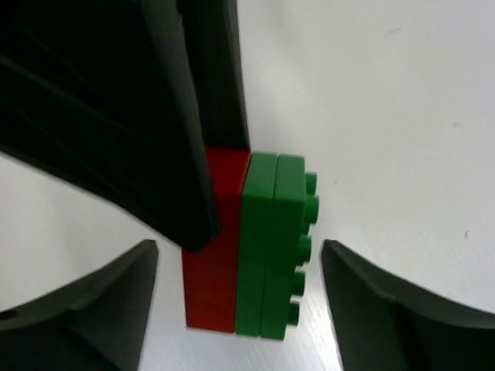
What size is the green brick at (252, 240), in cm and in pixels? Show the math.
Real size: about 6.8 cm
Edge pixels: (243, 335), (262, 153)
Size in the image = sqrt((262 - 243)^2 + (335 - 153)^2) = 183 px
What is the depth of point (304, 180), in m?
0.12
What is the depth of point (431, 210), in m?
0.31
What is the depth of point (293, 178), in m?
0.12
